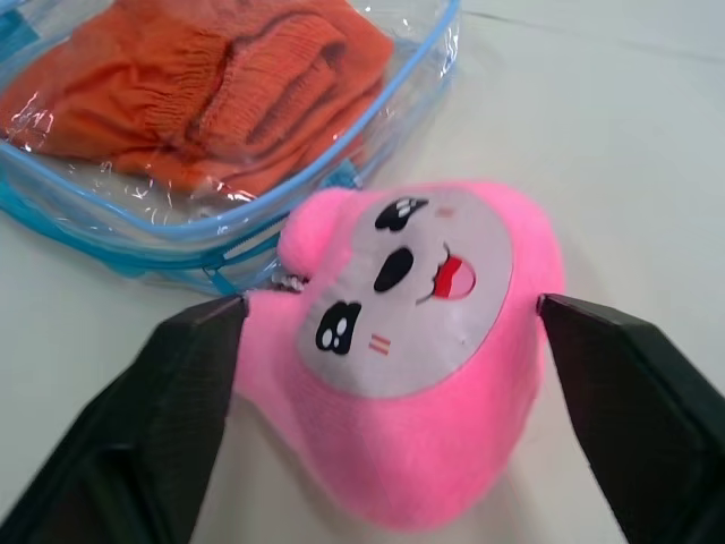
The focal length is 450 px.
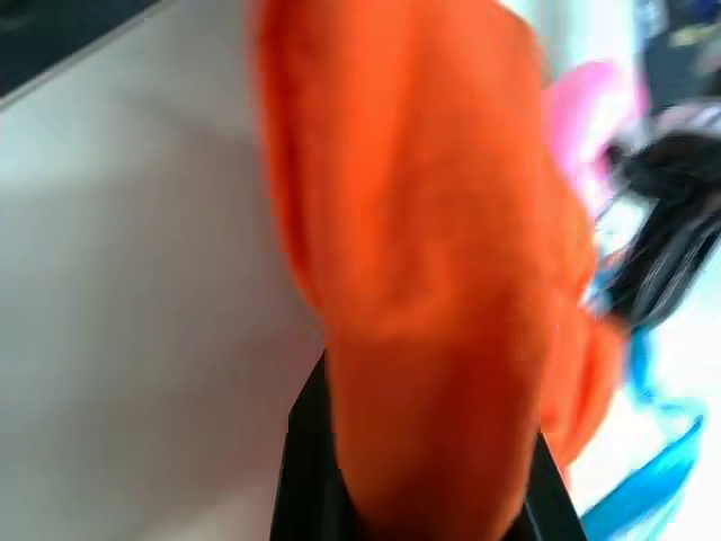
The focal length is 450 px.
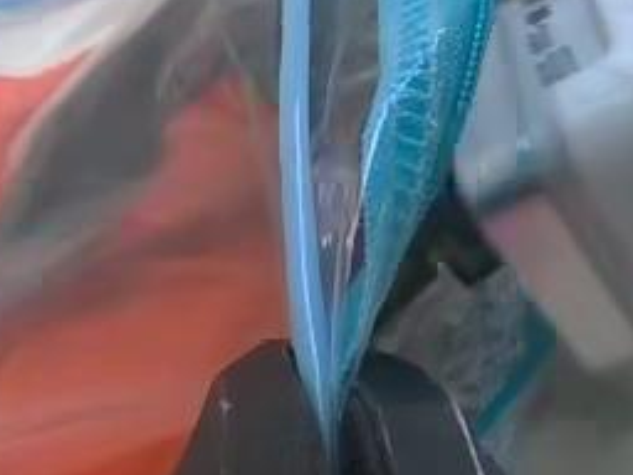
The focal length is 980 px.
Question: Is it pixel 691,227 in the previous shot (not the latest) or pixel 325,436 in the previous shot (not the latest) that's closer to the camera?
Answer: Pixel 325,436 in the previous shot (not the latest)

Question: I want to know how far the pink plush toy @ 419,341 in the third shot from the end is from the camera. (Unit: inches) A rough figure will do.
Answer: 4 inches

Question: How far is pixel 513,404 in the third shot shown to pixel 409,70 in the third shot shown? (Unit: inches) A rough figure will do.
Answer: 4 inches

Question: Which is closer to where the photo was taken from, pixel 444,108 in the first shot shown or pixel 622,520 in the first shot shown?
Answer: Pixel 622,520 in the first shot shown

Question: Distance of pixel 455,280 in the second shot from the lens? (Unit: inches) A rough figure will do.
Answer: 2 inches

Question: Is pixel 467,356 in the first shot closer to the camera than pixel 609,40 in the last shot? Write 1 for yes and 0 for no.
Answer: 1

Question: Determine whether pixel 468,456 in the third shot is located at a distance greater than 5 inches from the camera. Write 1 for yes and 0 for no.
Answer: 0

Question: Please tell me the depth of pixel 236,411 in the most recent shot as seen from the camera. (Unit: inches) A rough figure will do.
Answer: 3 inches

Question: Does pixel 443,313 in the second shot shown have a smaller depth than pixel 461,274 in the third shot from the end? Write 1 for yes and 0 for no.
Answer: 1

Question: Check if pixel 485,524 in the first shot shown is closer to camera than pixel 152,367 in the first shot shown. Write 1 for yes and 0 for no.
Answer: 0

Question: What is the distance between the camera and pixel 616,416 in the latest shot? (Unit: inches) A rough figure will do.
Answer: 8 inches

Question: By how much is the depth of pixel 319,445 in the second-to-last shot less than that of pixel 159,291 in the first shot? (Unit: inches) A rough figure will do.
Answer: 4 inches

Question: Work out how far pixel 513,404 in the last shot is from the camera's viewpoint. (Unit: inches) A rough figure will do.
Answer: 8 inches

